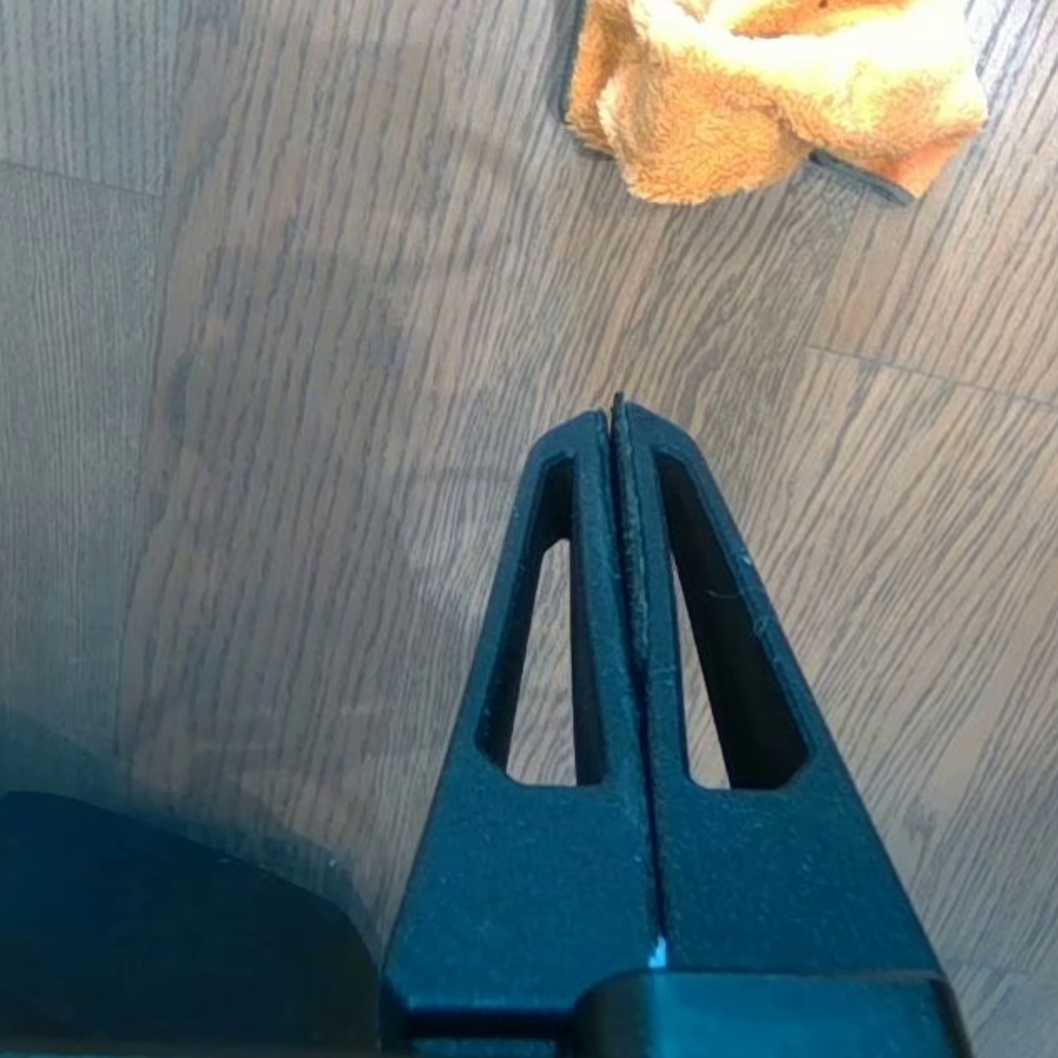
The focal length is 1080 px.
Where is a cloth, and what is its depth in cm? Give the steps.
Position in the image: (769, 34)
Edges: (577, 43), (973, 43)
Apparent size = 973 - 577 = 396 px
Physical size ≈ 12.7 cm
Depth = focal length · physical size / apparent size = 1080 · 12.7 / 396 = 34.6 cm
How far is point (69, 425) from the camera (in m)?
0.456
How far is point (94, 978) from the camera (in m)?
0.384
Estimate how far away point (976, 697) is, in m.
0.494
